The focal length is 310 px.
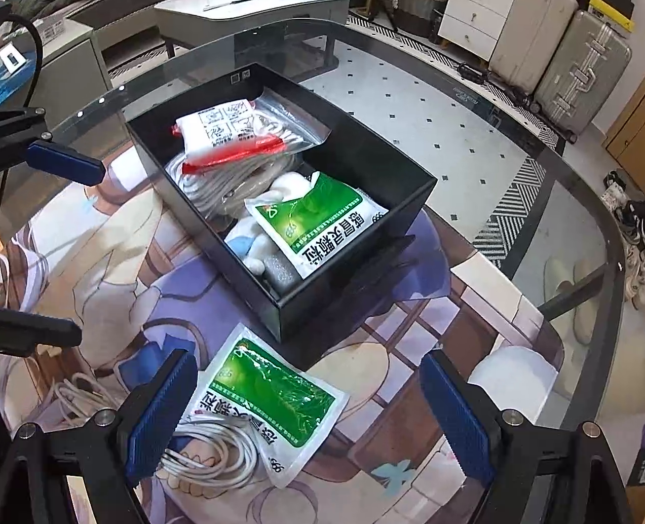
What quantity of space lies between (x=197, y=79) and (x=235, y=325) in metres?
0.402

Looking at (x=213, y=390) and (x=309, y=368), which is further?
(x=309, y=368)

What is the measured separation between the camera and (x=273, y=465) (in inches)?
5.57

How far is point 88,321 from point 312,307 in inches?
6.58

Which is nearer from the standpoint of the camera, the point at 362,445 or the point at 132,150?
the point at 362,445

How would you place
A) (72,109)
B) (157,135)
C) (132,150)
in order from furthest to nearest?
(72,109) → (132,150) → (157,135)

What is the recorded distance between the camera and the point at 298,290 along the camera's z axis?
12.9cm

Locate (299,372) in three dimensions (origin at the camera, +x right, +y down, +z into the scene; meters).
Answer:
(-0.014, 0.068, 0.182)

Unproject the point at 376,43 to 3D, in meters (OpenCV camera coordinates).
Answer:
(0.099, -0.383, 0.441)

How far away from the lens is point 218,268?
0.195 metres

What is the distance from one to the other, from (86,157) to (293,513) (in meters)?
0.248

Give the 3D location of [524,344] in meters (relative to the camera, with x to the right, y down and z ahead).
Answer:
(0.164, 0.065, 0.207)

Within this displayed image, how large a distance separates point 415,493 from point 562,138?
1.819m

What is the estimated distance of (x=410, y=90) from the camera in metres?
0.407

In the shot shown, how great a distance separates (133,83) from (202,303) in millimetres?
373

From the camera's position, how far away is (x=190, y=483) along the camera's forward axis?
14.1 cm

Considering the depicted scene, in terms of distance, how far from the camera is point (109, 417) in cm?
6.3

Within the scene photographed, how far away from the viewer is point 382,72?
0.431 m

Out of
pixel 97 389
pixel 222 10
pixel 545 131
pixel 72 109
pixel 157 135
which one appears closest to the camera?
pixel 97 389

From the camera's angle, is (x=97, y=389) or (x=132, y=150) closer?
(x=97, y=389)

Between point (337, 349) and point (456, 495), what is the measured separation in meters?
0.137

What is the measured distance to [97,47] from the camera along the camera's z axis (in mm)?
427

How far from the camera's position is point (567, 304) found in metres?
0.379
